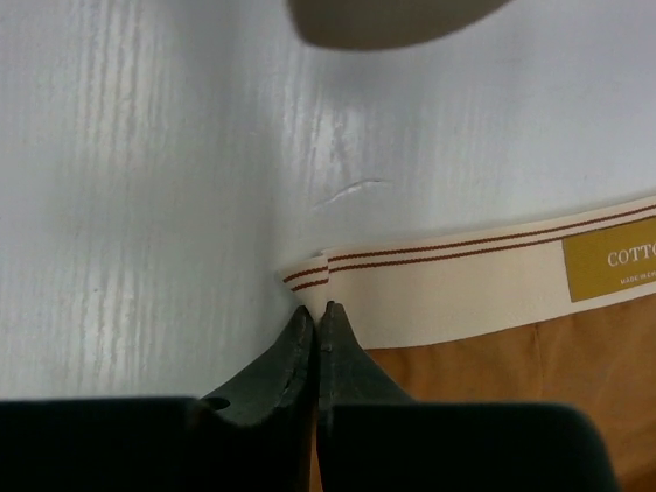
relative depth the waistband at pixel column 452, row 287 wrt pixel column 131, row 136: 2.1 cm
camera depth of pixel column 522, row 329: 16.4 cm
depth of pixel column 96, row 238: 13.8 cm
pixel column 467, row 271 distance to camera: 15.6 cm
pixel column 12, row 64 observed depth: 12.7 cm
